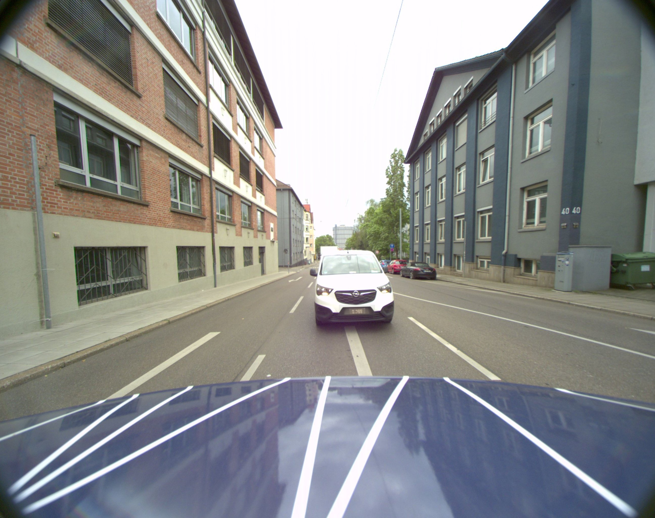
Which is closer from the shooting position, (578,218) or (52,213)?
(52,213)

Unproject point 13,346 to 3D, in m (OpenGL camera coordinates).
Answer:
(-6.24, -1.68, -4.55)

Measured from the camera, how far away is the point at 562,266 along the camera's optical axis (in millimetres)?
9635

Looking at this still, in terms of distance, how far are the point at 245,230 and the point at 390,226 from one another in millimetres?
28176

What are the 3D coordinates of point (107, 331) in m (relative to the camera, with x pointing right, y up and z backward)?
(-5.37, -1.68, -5.57)

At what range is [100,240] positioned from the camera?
651 cm

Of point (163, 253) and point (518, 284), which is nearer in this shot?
point (163, 253)

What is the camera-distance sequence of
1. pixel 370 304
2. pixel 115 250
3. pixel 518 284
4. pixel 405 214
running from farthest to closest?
pixel 405 214, pixel 518 284, pixel 115 250, pixel 370 304

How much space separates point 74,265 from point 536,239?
59.3ft

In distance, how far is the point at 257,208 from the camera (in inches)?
826

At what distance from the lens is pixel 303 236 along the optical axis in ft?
184

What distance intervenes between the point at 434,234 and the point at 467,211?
5.61 metres

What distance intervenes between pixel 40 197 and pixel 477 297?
46.6ft

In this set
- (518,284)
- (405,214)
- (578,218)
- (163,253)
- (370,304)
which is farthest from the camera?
(405,214)

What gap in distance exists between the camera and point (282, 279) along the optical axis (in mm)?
20468

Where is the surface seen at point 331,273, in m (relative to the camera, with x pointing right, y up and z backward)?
(0.08, -0.36, -7.06)

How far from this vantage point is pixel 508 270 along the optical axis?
13.3 m

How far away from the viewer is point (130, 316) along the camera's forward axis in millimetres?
6895

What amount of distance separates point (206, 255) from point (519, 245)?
16975 millimetres

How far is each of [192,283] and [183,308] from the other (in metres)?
3.05

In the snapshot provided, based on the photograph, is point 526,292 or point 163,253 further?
point 526,292

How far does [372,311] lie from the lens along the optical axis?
181 inches

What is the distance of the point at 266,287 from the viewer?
15071 millimetres
